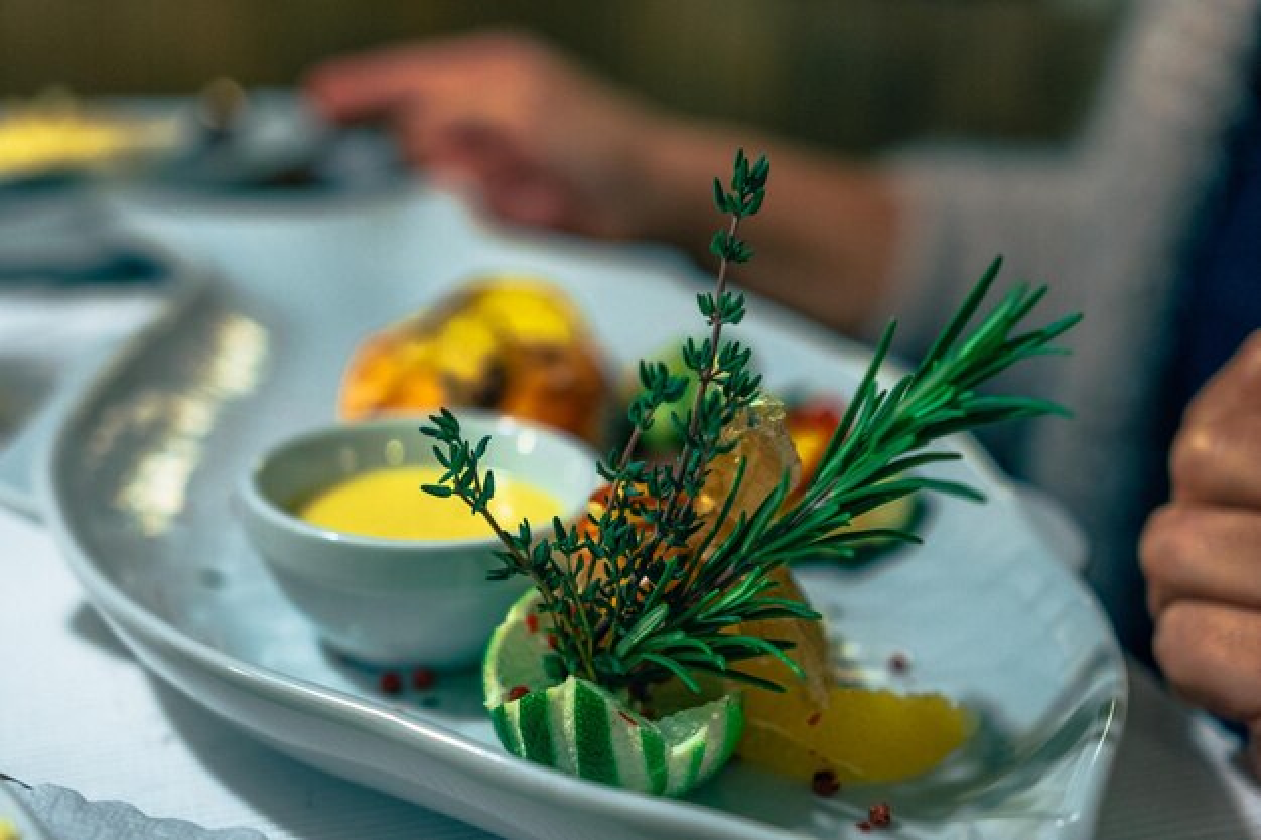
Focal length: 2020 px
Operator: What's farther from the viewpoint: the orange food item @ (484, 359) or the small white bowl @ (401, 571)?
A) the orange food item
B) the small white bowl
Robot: A
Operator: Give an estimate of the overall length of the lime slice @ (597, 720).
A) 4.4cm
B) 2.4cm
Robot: A
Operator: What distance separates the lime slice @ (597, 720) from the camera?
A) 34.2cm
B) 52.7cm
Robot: A
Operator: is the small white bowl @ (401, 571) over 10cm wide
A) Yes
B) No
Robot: B
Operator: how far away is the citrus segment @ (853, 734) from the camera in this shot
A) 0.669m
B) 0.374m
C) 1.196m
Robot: B
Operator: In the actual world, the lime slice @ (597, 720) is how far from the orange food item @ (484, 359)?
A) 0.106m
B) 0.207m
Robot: B
